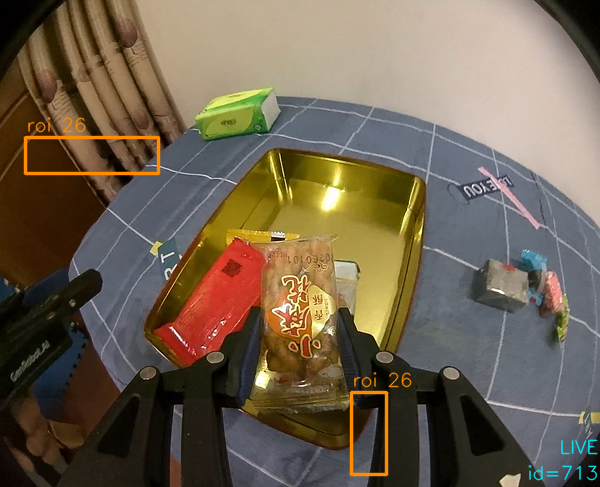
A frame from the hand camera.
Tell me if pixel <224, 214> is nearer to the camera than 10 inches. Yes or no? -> Yes.
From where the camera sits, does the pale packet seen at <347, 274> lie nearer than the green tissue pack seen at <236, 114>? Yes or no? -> Yes.
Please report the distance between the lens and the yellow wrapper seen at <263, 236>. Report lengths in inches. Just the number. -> 7.8
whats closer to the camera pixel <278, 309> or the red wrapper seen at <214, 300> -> pixel <278, 309>
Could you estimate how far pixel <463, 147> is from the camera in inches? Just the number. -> 11.5
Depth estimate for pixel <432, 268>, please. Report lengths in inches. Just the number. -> 7.8
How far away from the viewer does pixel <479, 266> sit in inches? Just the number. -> 7.4
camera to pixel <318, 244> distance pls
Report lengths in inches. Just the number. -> 5.1
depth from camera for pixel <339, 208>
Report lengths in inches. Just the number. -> 9.7
